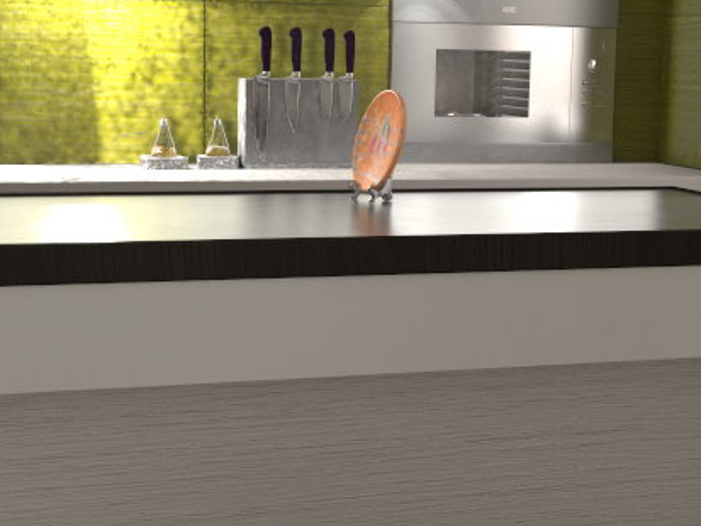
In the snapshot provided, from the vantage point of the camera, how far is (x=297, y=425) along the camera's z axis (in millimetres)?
2317

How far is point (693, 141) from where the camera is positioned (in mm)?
4072

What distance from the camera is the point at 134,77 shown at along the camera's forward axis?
377 centimetres

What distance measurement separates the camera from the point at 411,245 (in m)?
2.11

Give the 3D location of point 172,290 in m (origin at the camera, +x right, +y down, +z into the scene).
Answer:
(-0.24, 0.04, 2.01)

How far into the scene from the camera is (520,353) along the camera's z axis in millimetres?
2187

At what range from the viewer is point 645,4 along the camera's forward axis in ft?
13.7

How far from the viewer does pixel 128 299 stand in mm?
1998

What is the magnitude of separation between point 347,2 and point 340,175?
56cm

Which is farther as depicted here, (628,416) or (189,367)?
(628,416)

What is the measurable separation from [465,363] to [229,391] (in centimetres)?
37

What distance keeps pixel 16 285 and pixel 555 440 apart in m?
0.96

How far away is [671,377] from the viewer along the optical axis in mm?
2510

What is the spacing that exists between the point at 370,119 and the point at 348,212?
0.29 meters

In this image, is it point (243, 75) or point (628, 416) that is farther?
point (243, 75)

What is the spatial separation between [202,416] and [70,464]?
205mm

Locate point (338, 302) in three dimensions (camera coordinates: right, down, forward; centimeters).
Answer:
(-2, 6, 209)

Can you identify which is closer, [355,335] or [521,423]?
[355,335]

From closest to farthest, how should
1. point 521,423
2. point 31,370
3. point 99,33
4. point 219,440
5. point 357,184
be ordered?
point 31,370 < point 219,440 < point 521,423 < point 357,184 < point 99,33

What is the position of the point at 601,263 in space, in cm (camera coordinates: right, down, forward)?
(37, 0, 220)

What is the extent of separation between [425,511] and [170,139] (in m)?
1.56

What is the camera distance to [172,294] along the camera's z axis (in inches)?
79.3

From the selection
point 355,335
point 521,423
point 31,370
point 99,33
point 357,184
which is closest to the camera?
point 31,370
